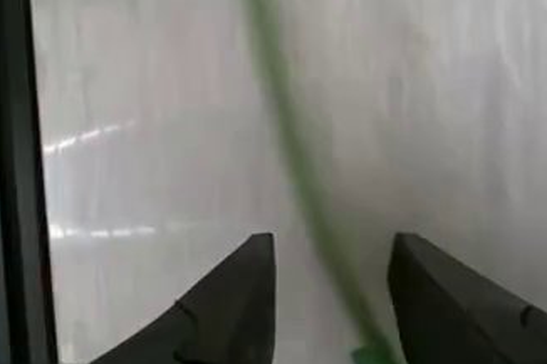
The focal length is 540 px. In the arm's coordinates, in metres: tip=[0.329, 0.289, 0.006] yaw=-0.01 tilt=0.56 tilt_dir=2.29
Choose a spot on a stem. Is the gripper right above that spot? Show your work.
Stem: at (295, 165)
Where the gripper would land: (336, 257)
Gap right in the picture ≈ -0.008 m
Gap up in the picture ≈ 0.019 m
Picture right, in the arm's axes = (cos(yaw), sin(yaw)) = (cos(-0.01), sin(-0.01)) = (1.000, -0.010)
Picture up, in the arm's axes = (-sin(yaw), cos(yaw)) = (0.010, 1.000)
Move = gap right × picture right + gap up × picture up = -0.008 × (1.000, -0.010) + 0.019 × (0.010, 1.000) = (-0.008, 0.019) m
New position = tip + move = (0.329, 0.289) + (-0.008, 0.019) = (0.321, 0.308) m
Distance to move = √((-0.008)² + 0.019²) = 0.021 m
Lined up (within 0.02 m)? 0.021 ≥ 0.02, so no
